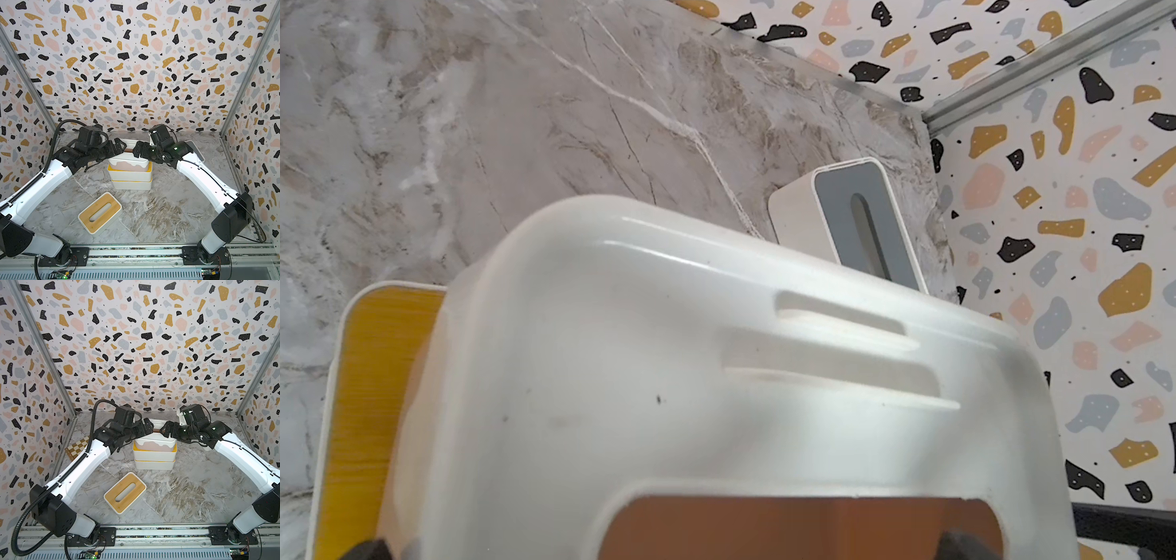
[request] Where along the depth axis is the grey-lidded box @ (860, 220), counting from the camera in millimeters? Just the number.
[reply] 527
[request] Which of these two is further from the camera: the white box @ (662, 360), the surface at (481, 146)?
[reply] surface at (481, 146)
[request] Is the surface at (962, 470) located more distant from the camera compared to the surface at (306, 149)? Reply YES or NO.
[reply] NO.
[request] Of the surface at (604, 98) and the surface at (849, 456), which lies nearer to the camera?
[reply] surface at (849, 456)
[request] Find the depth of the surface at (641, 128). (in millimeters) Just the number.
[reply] 458
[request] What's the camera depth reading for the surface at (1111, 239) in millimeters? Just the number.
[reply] 656
